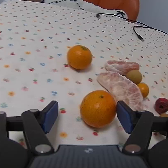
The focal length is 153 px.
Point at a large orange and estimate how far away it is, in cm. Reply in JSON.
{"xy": [98, 108], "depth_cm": 15.1}
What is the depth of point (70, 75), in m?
0.23
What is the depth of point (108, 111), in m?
0.15
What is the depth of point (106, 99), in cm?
15.7
